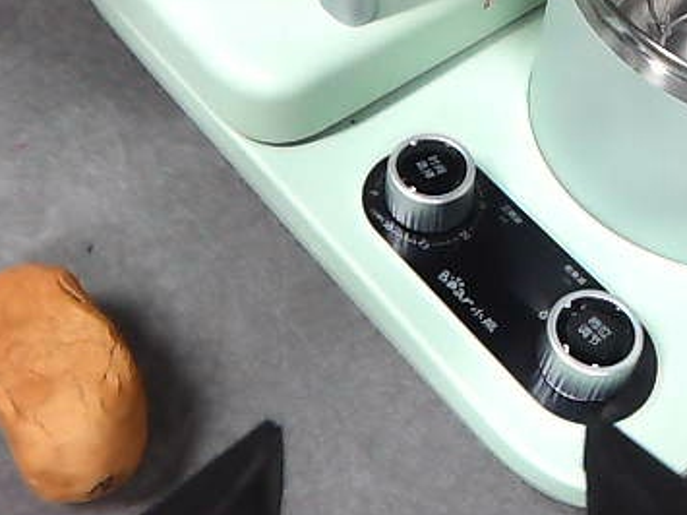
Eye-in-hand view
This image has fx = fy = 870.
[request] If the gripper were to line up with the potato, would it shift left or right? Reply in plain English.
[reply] Left for the potato.
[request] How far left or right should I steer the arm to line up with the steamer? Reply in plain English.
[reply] Approximately 7.9 centimetres to the right.
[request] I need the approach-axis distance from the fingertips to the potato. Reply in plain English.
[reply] 15.9 centimetres forward.
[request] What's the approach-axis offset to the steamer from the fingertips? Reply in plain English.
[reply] Roughly 18.0 centimetres.
